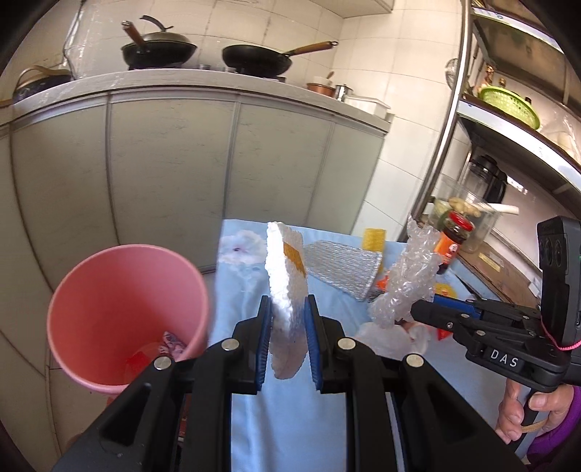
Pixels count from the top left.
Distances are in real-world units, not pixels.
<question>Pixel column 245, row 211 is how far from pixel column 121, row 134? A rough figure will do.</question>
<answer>About 53 centimetres.</answer>
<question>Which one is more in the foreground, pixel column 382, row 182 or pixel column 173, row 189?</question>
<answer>Pixel column 173, row 189.</answer>
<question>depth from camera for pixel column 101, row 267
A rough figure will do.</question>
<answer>About 25 centimetres.</answer>
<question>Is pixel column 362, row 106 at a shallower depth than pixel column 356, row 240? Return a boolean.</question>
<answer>False</answer>
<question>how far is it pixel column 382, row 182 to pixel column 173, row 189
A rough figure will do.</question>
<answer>About 96 centimetres.</answer>
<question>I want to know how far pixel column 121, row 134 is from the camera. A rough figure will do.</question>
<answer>About 43 centimetres.</answer>
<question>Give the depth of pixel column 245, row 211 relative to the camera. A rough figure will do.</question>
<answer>About 82 centimetres.</answer>
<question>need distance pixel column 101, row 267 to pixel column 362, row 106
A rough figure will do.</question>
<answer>About 113 centimetres.</answer>
